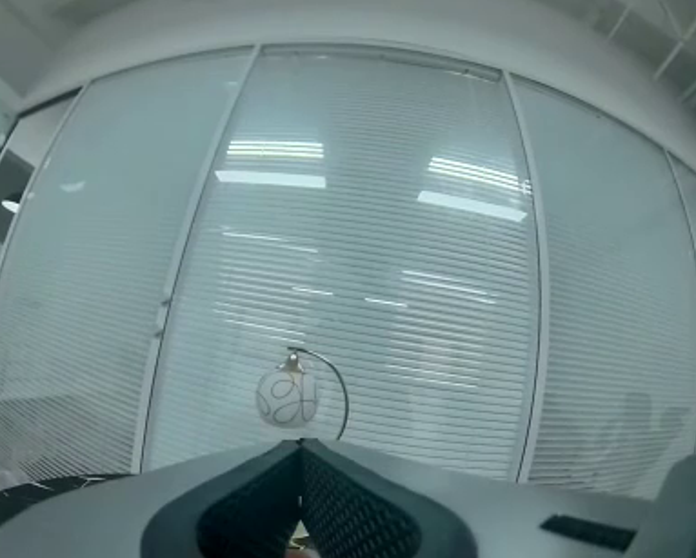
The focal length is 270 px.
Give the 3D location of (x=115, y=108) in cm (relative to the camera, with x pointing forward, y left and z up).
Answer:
(95.8, 110.8, 89.6)

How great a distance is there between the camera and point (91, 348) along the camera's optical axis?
64.8 centimetres

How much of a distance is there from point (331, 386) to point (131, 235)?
2.732 ft

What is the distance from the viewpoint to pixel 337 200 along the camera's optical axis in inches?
32.66

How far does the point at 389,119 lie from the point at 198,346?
0.995m

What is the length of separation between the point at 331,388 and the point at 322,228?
0.454m

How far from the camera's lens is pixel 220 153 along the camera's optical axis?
0.868 metres

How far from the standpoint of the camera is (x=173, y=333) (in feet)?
2.273

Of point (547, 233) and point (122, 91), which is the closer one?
point (547, 233)

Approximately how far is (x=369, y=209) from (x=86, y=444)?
1.210 metres

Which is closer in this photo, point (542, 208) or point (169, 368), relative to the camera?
point (169, 368)

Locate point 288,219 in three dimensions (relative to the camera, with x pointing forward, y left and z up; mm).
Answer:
(807, 177, 184)

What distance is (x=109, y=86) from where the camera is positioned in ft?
3.341

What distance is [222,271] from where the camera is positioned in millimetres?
752

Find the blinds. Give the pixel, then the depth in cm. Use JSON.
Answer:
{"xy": [357, 199], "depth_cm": 83.4}

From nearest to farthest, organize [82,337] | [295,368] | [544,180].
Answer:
[295,368]
[82,337]
[544,180]

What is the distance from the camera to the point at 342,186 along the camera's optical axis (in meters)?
0.845

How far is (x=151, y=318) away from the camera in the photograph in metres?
0.691
